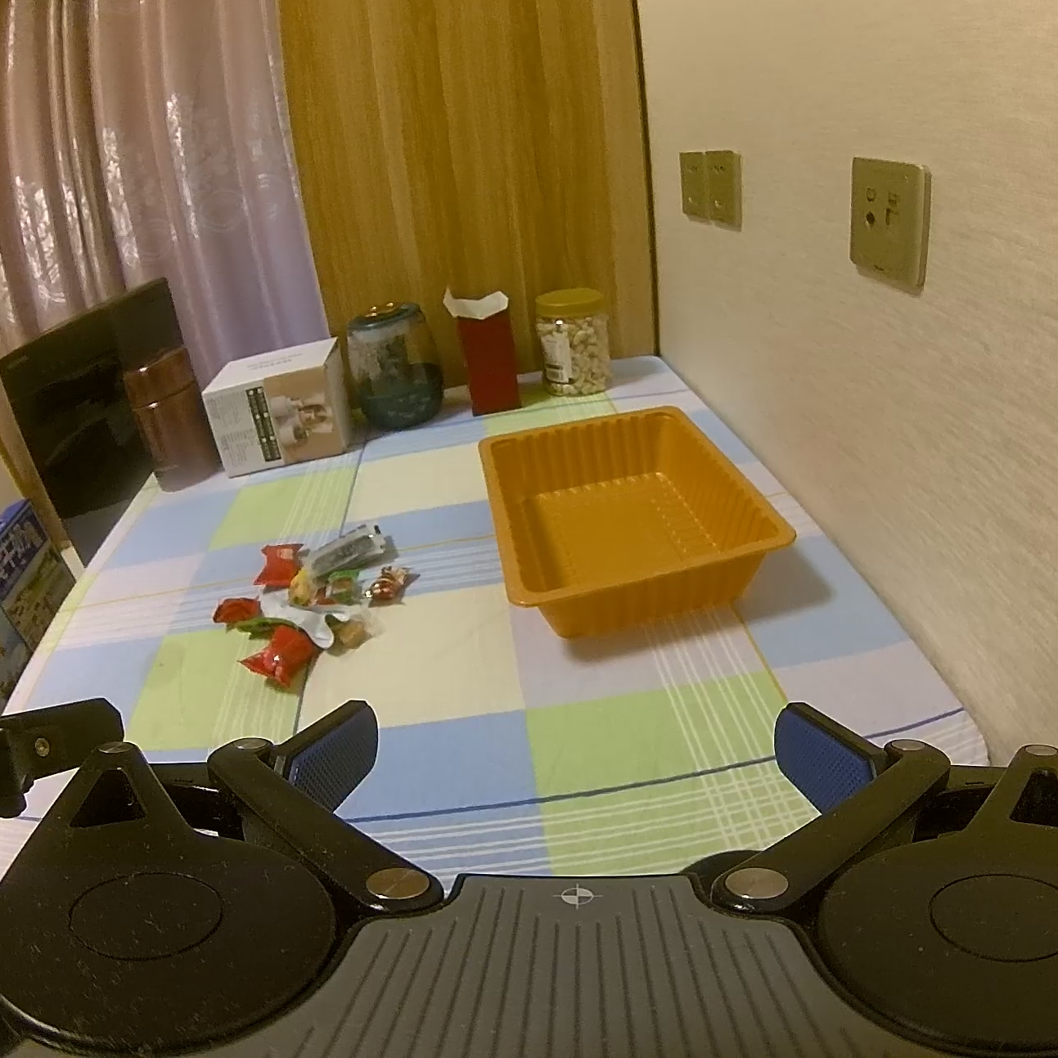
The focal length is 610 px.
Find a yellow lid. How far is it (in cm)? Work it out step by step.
Pixel: (561, 302)
Edges: (536, 307), (603, 299)
Apparent size = sqrt((603 - 536)^2 + (307 - 299)^2) = 67 px
True size: about 9.1 cm
Depth = focal length * true size / apparent size = 610 * 9.1 / 67 = 82.9 cm
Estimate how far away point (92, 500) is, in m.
0.949
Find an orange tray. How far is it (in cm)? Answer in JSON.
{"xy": [625, 520], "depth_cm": 58.2}
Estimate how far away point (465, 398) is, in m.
0.873
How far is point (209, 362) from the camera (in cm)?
151.5
